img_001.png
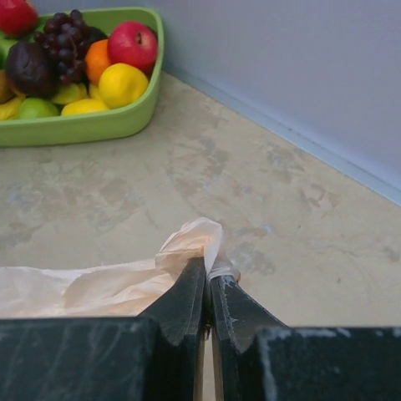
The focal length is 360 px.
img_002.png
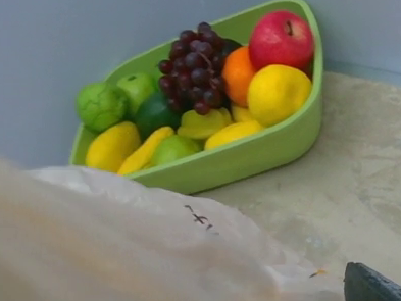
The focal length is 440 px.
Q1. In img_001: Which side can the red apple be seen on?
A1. left

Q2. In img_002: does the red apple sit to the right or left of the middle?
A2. right

